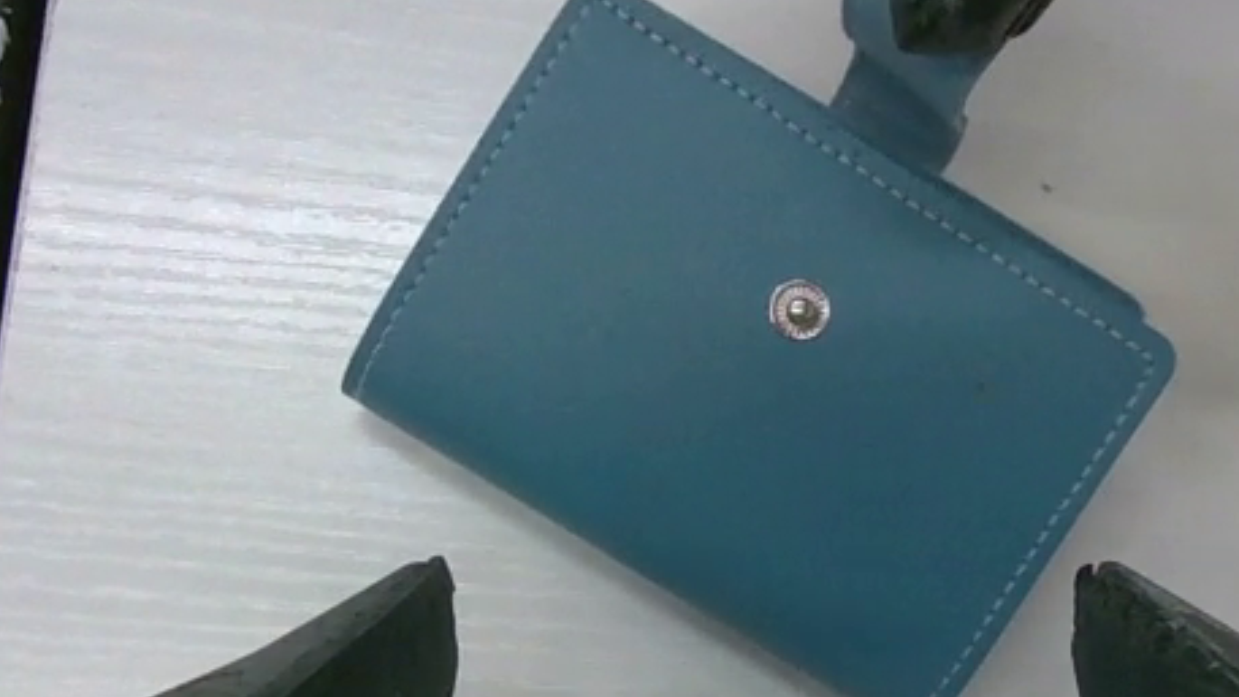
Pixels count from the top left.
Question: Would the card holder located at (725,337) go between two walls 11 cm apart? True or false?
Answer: True

